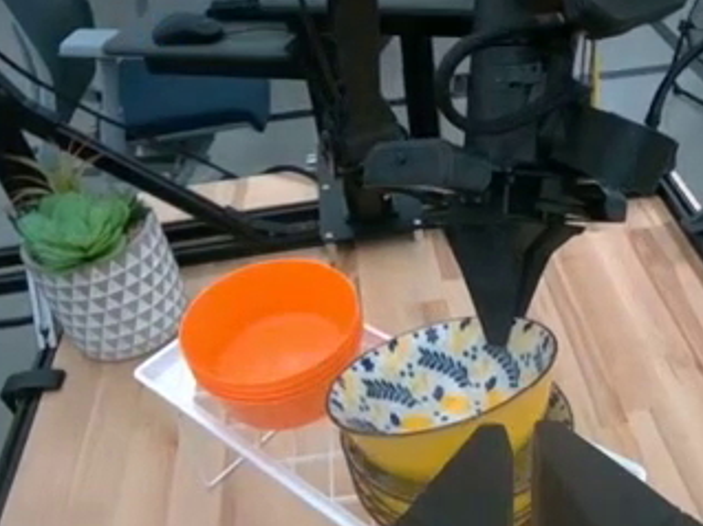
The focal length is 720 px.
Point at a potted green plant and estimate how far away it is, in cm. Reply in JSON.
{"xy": [95, 249], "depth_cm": 67.4}
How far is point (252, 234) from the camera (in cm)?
85.7
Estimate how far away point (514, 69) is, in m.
0.369
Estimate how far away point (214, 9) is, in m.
1.063
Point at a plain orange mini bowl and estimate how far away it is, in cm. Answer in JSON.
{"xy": [272, 324], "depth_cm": 52.8}
